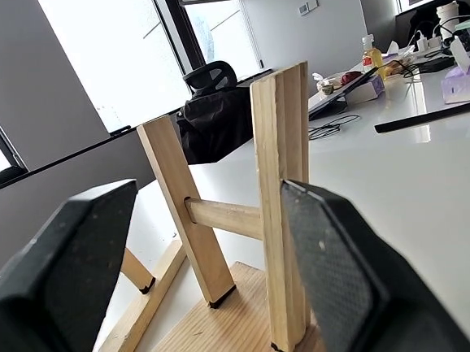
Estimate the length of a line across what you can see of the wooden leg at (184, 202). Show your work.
True size ≈ 21.5 cm
Edge pixels: (152, 121), (223, 299)
Apparent size = sqrt((223 - 152)^2 + (299 - 121)^2) = 192 px
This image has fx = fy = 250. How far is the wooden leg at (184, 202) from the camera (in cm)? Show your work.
Depth = focal length * true size / apparent size = 250 * 21.5 / 192 = 28.0 cm
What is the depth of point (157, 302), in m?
0.34
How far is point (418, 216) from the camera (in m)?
0.31
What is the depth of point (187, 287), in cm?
35.5
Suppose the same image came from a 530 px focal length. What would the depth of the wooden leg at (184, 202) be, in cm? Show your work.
Depth = focal length * true size / apparent size = 530 * 21.5 / 192 = 59.3 cm
